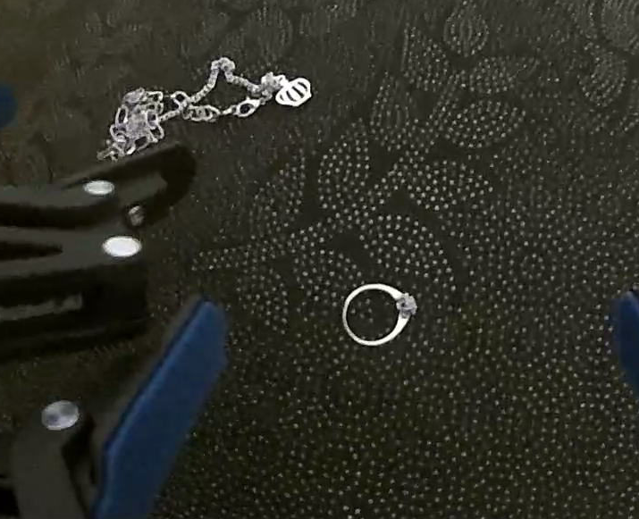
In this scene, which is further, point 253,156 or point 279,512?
point 253,156

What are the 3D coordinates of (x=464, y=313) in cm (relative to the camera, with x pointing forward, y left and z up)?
(16.0, -4.3, -1.7)

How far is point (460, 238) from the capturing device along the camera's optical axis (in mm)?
167

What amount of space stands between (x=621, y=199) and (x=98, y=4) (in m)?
0.253

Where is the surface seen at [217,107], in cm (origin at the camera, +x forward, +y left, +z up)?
(20.3, 4.0, 5.7)

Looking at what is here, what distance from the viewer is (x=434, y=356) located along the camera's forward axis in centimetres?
15.8

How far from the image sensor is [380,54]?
19.5cm

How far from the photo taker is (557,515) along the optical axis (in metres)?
0.135

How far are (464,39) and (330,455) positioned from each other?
15.4 cm

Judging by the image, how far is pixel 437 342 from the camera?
6.26 inches

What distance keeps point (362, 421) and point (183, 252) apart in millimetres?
82

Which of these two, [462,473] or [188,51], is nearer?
[462,473]

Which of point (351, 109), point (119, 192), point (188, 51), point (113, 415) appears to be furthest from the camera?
point (188, 51)

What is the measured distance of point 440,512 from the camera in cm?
14.4

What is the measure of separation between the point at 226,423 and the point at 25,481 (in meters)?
0.101

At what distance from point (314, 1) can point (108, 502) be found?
0.202 metres

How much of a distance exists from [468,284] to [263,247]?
67 millimetres

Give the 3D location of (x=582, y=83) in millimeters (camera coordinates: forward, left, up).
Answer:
(173, -94, 62)

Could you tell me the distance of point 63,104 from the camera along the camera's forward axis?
0.732 ft

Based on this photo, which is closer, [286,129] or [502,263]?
[502,263]

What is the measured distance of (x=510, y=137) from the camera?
0.568 ft

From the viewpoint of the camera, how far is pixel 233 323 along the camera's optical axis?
6.87 inches

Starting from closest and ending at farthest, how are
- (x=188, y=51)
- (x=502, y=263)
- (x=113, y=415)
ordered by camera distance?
(x=113, y=415) < (x=502, y=263) < (x=188, y=51)
